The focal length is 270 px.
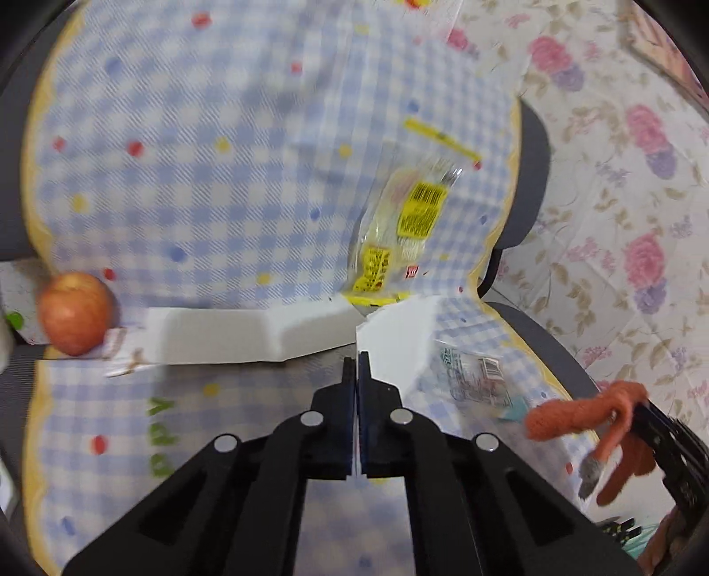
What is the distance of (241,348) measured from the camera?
0.218m

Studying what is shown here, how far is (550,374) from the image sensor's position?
0.981ft

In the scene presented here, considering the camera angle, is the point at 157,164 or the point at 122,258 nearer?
the point at 157,164

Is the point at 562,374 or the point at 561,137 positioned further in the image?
the point at 561,137

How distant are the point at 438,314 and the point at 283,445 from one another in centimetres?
31.7

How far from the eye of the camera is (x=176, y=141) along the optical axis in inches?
5.57

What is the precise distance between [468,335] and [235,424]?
0.288m

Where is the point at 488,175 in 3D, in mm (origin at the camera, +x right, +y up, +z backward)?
(179, 164, -305)

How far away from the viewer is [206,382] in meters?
0.175

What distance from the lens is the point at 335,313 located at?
0.287m

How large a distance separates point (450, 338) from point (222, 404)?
0.256 m

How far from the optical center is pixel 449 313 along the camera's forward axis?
1.182 feet

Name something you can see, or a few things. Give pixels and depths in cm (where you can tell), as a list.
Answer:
- glove (584, 412)
- red apple (75, 312)
- yellow strip (440, 139): 21.5 cm
- small clear wrapper (472, 375)

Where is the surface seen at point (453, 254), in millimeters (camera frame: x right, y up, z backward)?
(141, 62, -366)

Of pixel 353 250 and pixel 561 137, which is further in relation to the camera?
pixel 561 137

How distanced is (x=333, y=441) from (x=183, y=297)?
0.728 feet

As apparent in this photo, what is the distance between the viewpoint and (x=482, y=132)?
27.3 cm

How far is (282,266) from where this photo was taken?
263 mm
